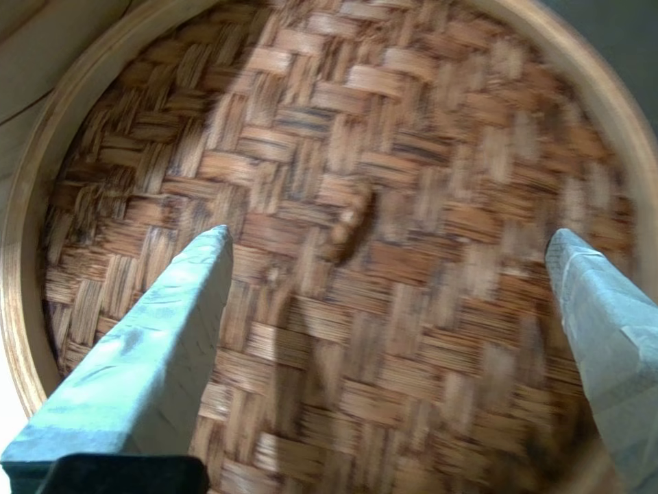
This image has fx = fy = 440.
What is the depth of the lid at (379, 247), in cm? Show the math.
Physical span ≈ 24.1 cm
Opposite edges: (42, 247), (635, 247)
Span in pixels = 635 − 42 = 593 px
Distance = focal length × physical span / span in pixels = 440 × 24.1 / 593 = 17.9 cm
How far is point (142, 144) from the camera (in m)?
0.18
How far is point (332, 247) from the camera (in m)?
0.17
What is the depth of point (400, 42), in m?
0.19
